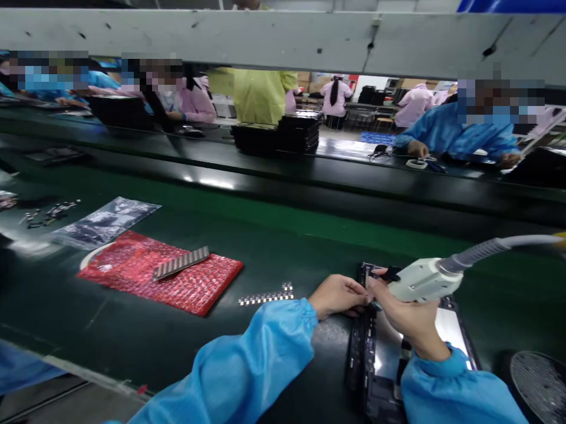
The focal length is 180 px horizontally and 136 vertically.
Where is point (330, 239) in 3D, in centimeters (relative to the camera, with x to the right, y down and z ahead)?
(11.8, 8.8, 43.8)

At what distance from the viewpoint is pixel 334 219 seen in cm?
54.5

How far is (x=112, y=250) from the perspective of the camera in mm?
432

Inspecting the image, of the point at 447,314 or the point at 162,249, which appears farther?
the point at 162,249

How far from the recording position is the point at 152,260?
44.1cm

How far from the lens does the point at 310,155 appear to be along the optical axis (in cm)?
93.1

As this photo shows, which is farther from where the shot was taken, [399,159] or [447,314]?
[399,159]

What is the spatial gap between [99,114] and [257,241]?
59.61 inches

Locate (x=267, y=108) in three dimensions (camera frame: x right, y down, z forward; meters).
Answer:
(-0.106, -0.998, 1.342)

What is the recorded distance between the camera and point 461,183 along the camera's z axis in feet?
2.76

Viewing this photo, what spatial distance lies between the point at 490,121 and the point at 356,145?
708 millimetres

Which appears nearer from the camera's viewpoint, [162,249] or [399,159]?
[162,249]

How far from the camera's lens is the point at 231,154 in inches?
38.35

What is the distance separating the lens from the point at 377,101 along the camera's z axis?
2.89m

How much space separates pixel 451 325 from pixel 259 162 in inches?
37.65

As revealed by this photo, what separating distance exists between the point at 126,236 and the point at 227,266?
0.23 metres

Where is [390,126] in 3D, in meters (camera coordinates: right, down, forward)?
(1.960, -2.068, 3.062)

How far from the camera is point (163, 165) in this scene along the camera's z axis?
2.822 ft

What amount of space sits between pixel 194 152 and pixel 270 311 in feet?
3.51

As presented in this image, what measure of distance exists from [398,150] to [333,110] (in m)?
2.87

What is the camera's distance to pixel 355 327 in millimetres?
299

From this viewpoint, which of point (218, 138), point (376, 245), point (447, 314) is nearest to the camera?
point (447, 314)

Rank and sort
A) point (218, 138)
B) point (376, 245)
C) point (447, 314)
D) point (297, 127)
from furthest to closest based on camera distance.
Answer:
1. point (218, 138)
2. point (297, 127)
3. point (376, 245)
4. point (447, 314)
